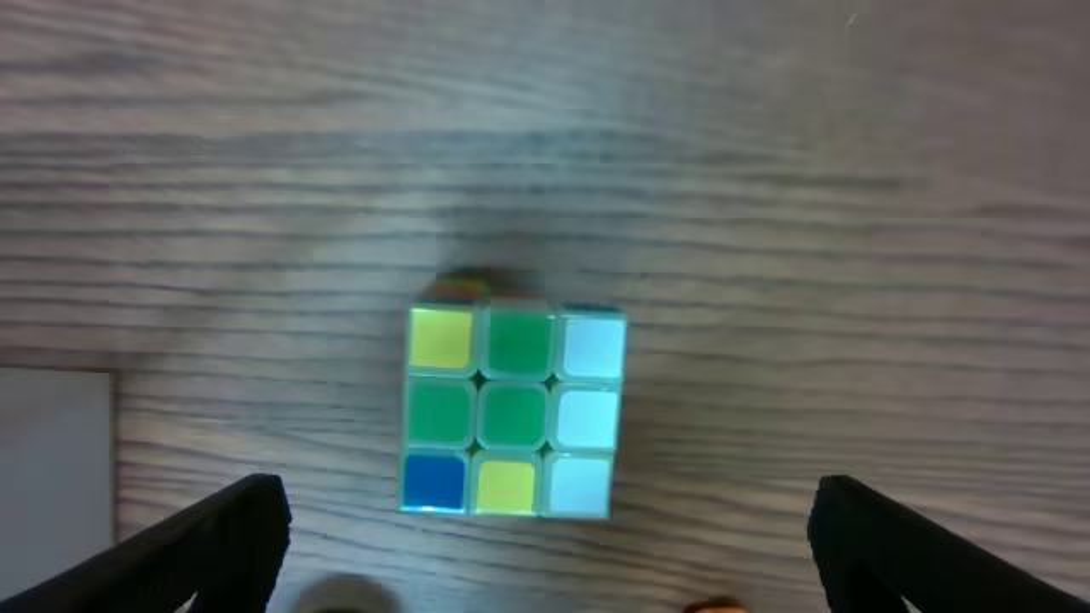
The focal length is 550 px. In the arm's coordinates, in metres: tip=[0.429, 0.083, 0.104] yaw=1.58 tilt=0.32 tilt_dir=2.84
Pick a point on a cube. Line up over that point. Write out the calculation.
Cube: pixel (576, 484)
Where the gripper would land: (520, 413)
Gap right in the image ≈ 0.015 m
Gap up in the image ≈ -0.020 m
Image right, in the arm's axes = (cos(yaw), sin(yaw)) = (cos(1.58), sin(1.58)) = (-0.009, 1.000)
Image up, in the arm's axes = (-sin(yaw), cos(yaw)) = (-1.000, -0.009)
Move = gap right × image right + gap up × image up = 0.015 × (-0.009, 1.000) + (-0.020) × (-1.000, -0.009) = (0.020, 0.015) m
Goal = tip + move = (0.429, 0.083) + (0.020, 0.015) = (0.449, 0.098) m
Distance to move = √(0.020² + 0.015²) = 0.025 m
Lined up to begin with (within 0.02 m)? 0.025 ≥ 0.02, so no
